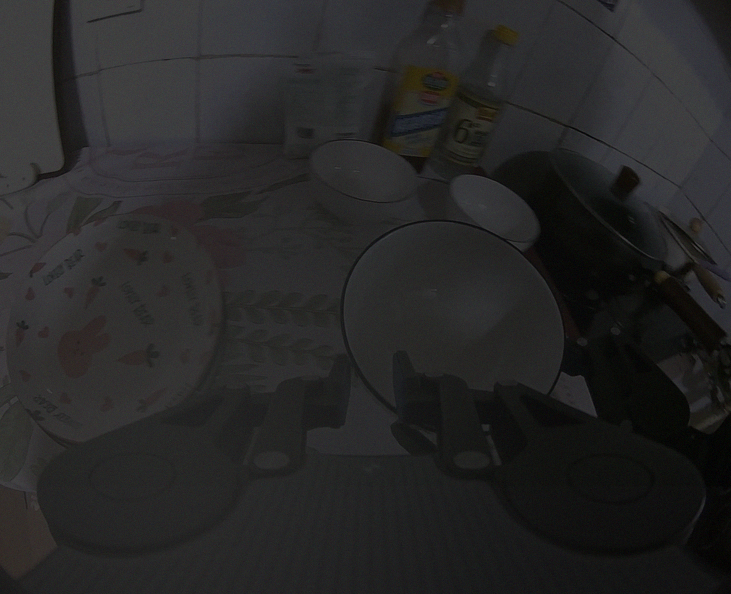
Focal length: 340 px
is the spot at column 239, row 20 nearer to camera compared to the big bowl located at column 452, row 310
No
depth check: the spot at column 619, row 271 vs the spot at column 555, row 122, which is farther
The spot at column 555, row 122
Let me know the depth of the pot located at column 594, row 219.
35.8 cm
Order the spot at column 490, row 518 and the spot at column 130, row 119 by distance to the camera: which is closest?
The spot at column 490, row 518
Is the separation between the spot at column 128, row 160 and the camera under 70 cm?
Yes
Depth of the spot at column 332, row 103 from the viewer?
38.5 cm
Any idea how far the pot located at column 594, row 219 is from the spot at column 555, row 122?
24.8 cm
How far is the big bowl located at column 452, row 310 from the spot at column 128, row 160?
44.7 cm
